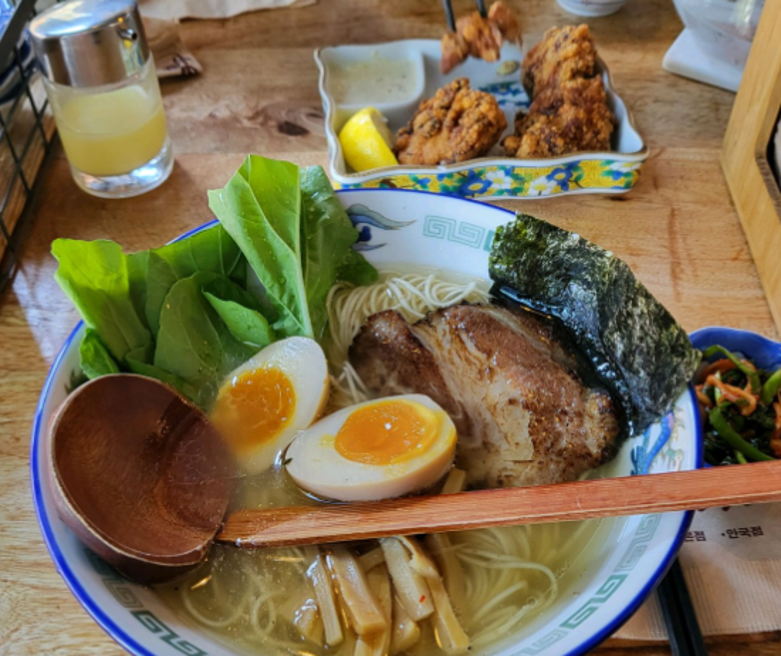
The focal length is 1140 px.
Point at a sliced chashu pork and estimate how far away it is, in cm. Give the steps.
Location: (494, 389)
Opposite edges: (367, 321), (611, 455)
Span in pixels = sqrt((611 - 367)^2 + (455 - 321)^2) = 278 px
Physical span: about 10.0 cm
Distance = focal length * physical span / span in pixels = 1140 * 10.0 / 278 = 41.0 cm
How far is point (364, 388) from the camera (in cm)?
43.3
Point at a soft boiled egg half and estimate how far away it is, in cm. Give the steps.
Location: (374, 450)
Opposite edges: (287, 469), (455, 432)
Span in pixels = sqrt((455 - 287)^2 + (469 - 432)^2) = 172 px
Physical span: about 5.9 cm
Distance = focal length * physical span / span in pixels = 1140 * 5.9 / 172 = 39.1 cm
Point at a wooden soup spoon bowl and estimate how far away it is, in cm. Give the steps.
Location: (138, 474)
Opposite edges: (90, 382), (188, 568)
Span in pixels = sqrt((188 - 90)^2 + (568 - 382)^2) = 210 px
Physical span: about 6.8 cm
Distance = focal length * physical span / span in pixels = 1140 * 6.8 / 210 = 36.9 cm
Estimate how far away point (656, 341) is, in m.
0.39
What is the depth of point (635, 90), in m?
0.58
